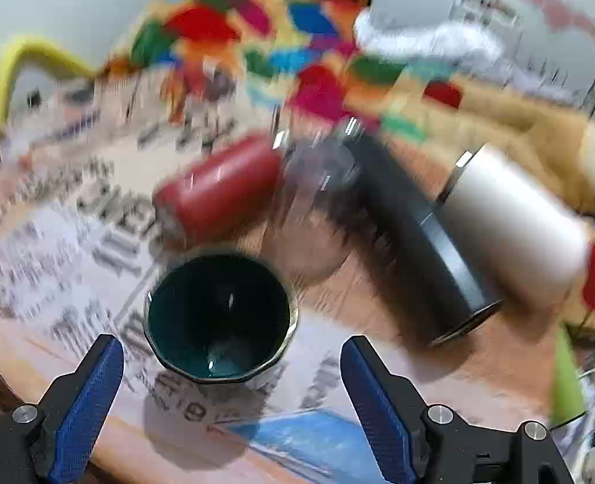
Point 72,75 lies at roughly one thousand one hundred ninety-two millimetres from the camera.
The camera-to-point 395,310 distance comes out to two hundred seventy-one millimetres.
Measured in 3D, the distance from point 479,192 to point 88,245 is three hundred forty-two millimetres.
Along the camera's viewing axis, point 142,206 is three hundred twenty-three millimetres out.
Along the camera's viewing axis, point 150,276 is two hundred seventy-three millimetres out.
